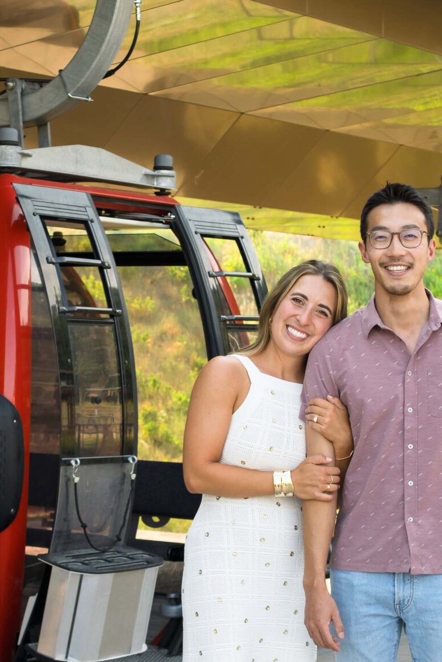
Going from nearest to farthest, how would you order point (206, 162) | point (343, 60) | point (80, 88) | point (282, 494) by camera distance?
point (282, 494) < point (80, 88) < point (343, 60) < point (206, 162)

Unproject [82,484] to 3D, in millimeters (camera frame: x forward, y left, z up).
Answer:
(6119, 559, -623)

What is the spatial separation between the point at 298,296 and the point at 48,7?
16.3ft

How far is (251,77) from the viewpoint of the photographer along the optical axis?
11.0m

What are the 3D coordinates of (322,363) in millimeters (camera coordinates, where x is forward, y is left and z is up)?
(3999, -267, -84)

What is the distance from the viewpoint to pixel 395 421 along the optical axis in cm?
396

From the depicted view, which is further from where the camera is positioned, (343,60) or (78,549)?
(343,60)

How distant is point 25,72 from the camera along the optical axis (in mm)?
9729

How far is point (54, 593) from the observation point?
5944mm

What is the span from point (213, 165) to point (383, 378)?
9027 mm

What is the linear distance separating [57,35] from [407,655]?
13.7 ft

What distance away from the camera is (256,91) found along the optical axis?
37.5 ft

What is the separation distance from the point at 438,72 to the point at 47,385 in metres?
6.12

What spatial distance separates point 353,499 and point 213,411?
437 millimetres

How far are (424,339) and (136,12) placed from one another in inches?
155

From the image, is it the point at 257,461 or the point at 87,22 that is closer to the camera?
the point at 257,461

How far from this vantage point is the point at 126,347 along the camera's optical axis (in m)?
6.36

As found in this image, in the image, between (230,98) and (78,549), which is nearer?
(78,549)

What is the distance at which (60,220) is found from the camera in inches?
242

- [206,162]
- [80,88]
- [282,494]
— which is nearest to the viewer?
[282,494]

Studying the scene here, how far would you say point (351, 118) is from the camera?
12.7 meters

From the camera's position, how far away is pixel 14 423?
5.76 m

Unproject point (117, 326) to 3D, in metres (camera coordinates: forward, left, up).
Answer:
(6.34, 0.44, 0.02)
